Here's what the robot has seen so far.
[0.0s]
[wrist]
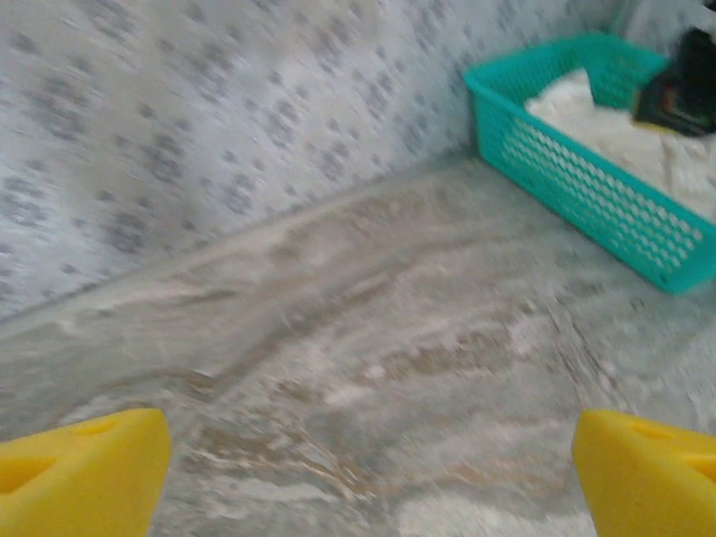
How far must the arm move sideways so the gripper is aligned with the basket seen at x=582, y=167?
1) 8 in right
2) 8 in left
1) 8 in right
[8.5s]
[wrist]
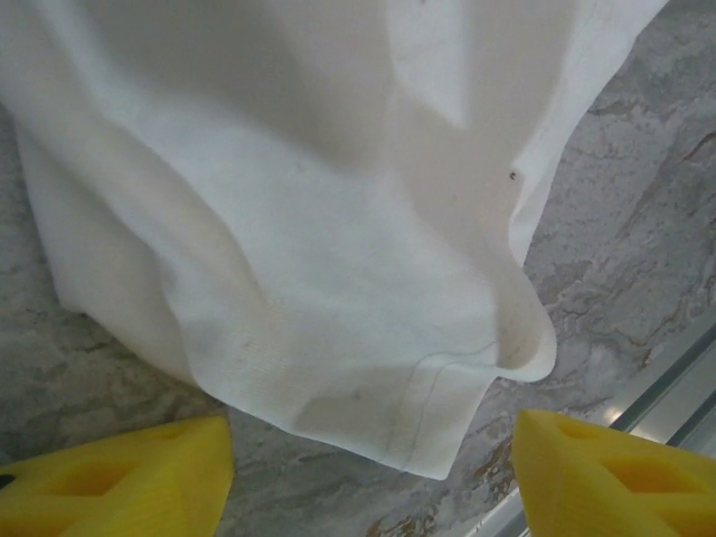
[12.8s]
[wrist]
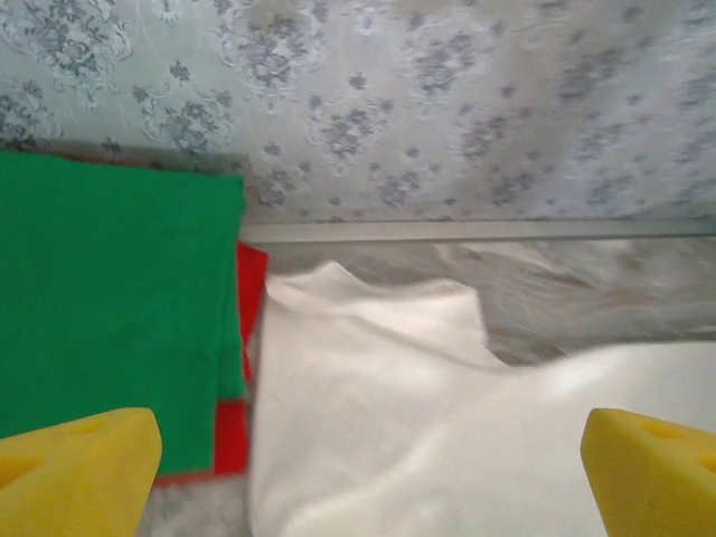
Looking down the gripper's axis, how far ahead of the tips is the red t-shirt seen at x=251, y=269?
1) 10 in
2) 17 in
1) 10 in
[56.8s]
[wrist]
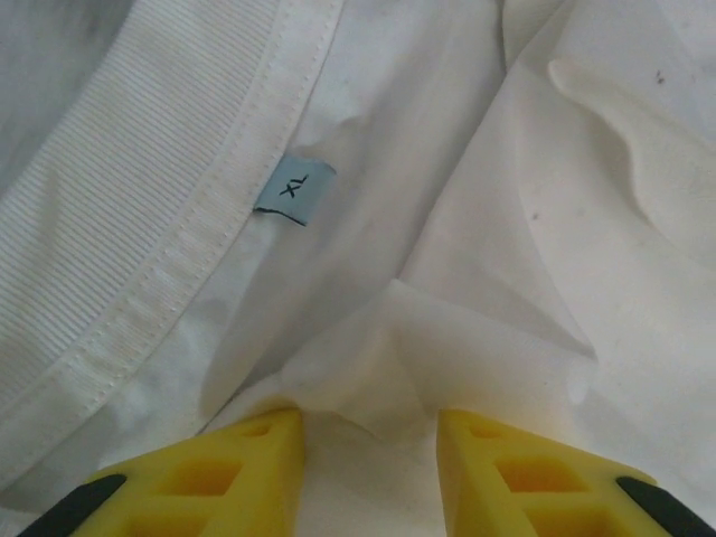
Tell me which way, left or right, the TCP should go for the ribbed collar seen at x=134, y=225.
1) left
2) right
1) left
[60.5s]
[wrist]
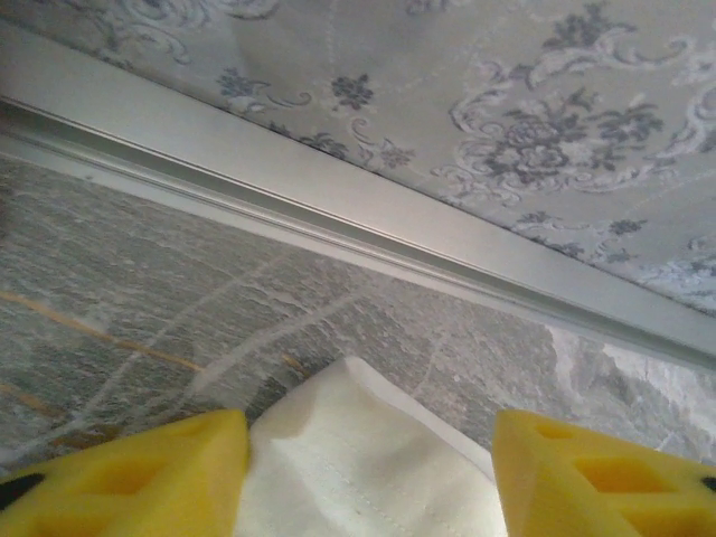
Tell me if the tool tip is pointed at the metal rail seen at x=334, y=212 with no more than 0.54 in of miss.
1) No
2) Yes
1) No
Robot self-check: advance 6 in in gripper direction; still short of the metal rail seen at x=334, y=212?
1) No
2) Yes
1) No
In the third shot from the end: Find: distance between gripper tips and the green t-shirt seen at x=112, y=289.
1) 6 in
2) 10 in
2) 10 in
